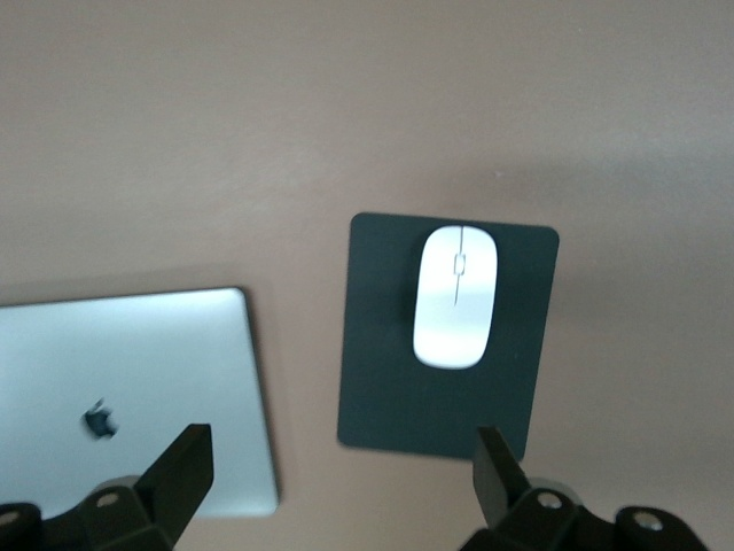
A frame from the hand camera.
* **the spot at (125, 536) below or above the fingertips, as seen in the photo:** Below
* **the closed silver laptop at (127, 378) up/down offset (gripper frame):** Down: 4 centimeters
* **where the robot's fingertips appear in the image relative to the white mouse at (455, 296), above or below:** Below
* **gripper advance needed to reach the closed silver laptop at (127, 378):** 22 centimeters
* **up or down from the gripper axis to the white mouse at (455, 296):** Up
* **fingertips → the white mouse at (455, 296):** 20 centimeters
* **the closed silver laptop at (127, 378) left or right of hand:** Left
